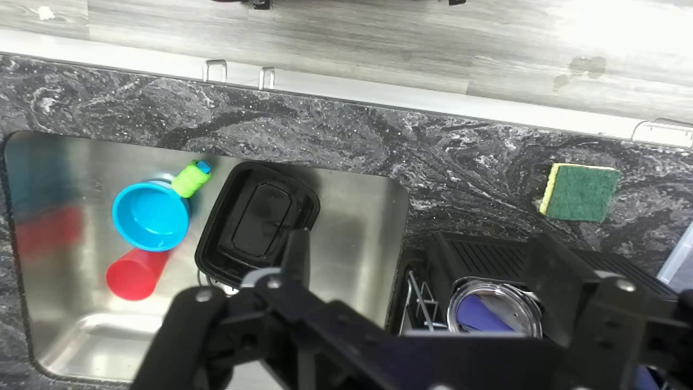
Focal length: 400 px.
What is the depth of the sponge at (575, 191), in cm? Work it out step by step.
Real size ≈ 8.5 cm
Endpoints: (545, 189), (612, 195)
Size in pixels = sqrt((612 - 545)^2 + (195 - 189)^2) = 67 px
Depth = focal length * real size / size in pixels = 400 * 8.5 / 67 = 50.7 cm
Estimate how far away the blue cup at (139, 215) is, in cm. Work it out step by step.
Real size ≈ 12.1 cm
Endpoints: (112, 215), (189, 215)
Size in pixels = 189 - 112 = 77 px
Depth = focal length * real size / size in pixels = 400 * 12.1 / 77 = 62.9 cm
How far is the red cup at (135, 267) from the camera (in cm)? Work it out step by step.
Real size ≈ 8.5 cm
Endpoints: (123, 298), (143, 250)
Size in pixels = sqrt((143 - 123)^2 + (298 - 250)^2) = 52 px
Depth = focal length * real size / size in pixels = 400 * 8.5 / 52 = 65.4 cm
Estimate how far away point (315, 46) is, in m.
0.586
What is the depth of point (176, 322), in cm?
9.6
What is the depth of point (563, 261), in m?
0.135
